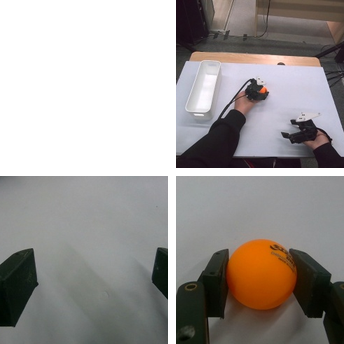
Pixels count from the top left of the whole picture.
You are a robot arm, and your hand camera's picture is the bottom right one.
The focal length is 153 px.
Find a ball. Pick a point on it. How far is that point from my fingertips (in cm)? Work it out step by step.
Where the fingertips would meet: pixel (256, 262), depth ≈ 11.2 cm
Ball: pixel (261, 273), depth ≈ 6.5 cm
Forward = object depth − fingertip depth = 6.5 − 11.2 = -4.7 cm
Right of the fingertips ≈ -0.2 cm
Down from the fingertips ≈ 0.4 cm
Straight-line distance = √(forward² + right² + down²) = √((-4.7)² + (-0.2)² + 0.4²) = 4.7 cm
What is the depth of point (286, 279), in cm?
6.7
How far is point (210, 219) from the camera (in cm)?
14.0
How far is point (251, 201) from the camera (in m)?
0.150
